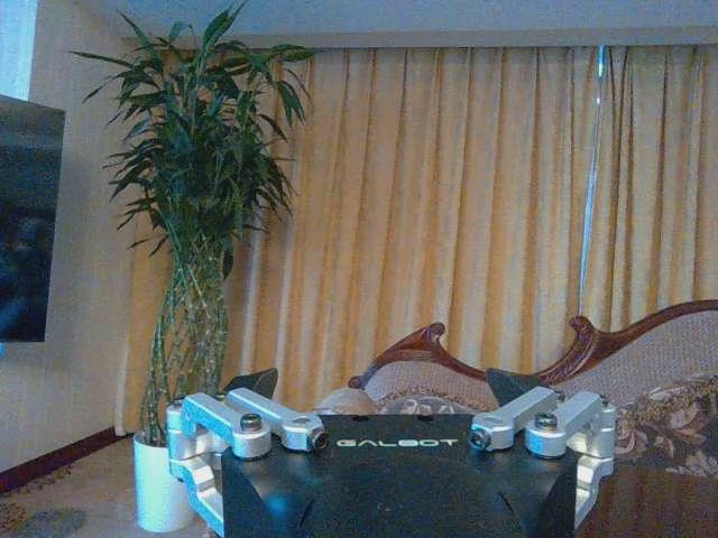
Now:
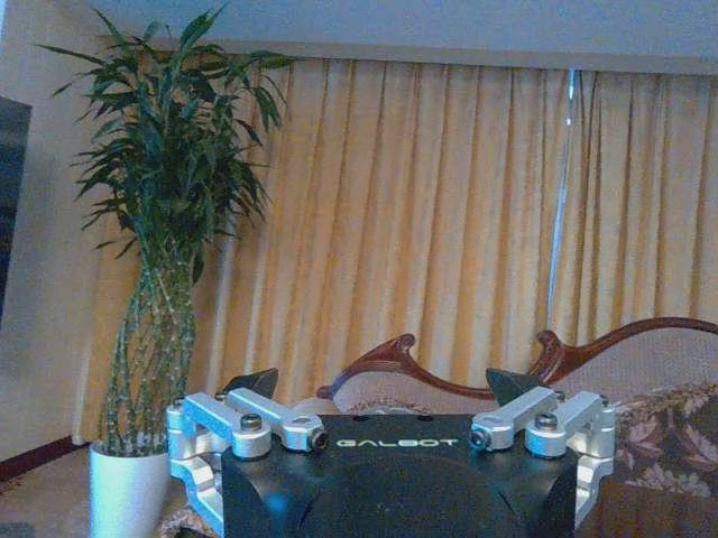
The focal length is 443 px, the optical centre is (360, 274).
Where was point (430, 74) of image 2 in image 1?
[452, 59]
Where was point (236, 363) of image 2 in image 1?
[268, 356]
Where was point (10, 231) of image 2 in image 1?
[51, 233]
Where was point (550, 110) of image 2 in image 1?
[578, 89]
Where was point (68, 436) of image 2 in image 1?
[111, 427]
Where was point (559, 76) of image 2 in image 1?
[587, 53]
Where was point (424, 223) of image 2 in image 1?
[450, 211]
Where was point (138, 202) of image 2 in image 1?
[169, 200]
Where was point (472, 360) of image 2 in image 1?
[503, 347]
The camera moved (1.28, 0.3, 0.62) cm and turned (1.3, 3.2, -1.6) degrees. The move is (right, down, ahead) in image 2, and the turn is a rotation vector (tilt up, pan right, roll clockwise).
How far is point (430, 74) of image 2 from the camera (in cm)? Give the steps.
Match in image 1: (452, 59)
Lens distortion: small
Without the rotation = (452, 59) rotated by (-1.3, -3.2, 1.6) degrees = (431, 76)
Parallax in y = 76 - 74 = 2 px, too small to triangulate
Depth by eye ≈ 243.2 cm
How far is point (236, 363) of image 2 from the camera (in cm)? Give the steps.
Match in image 1: (268, 356)
Lens distortion: small
Without the rotation = (268, 356) rotated by (-1.3, -3.2, 1.6) degrees = (239, 365)
Parallax in x = 239 - 236 = 3 px, too small to triangulate
Depth by eye ≈ 243.0 cm
